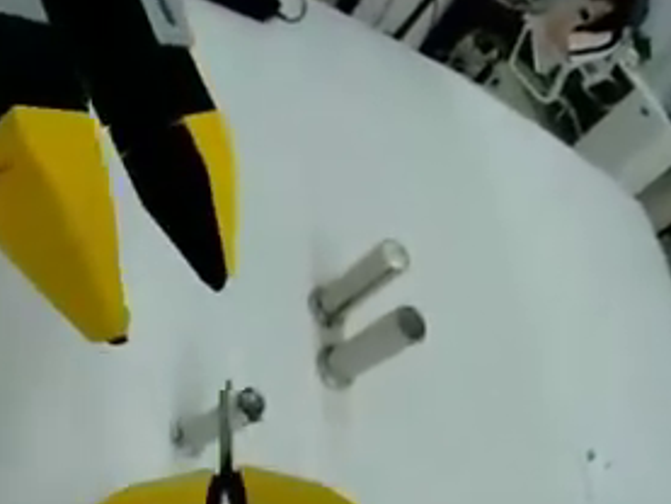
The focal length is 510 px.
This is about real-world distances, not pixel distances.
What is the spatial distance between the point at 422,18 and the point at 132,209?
2.12 meters

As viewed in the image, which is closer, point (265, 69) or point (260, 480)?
point (260, 480)

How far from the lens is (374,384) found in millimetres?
298

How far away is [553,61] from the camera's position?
2.10 metres

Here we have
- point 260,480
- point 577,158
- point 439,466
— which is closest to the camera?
point 260,480

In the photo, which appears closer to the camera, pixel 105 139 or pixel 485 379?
pixel 105 139

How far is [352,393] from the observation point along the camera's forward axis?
285 millimetres

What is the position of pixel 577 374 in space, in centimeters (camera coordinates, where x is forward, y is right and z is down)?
(45.2, 24.1, 11.5)

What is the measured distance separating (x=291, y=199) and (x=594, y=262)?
0.46 meters

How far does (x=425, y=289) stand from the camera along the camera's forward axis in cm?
37.1

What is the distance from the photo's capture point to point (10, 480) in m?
0.16

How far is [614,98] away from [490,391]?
11.867 ft

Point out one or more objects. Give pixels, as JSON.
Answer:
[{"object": "cotter pin", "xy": [224, 427]}]

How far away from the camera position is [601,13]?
6.095ft

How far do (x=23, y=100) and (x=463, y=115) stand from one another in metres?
0.57

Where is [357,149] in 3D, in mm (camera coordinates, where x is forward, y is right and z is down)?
(414, 19, -83)

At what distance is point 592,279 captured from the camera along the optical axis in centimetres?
58.1

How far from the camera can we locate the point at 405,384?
0.31m
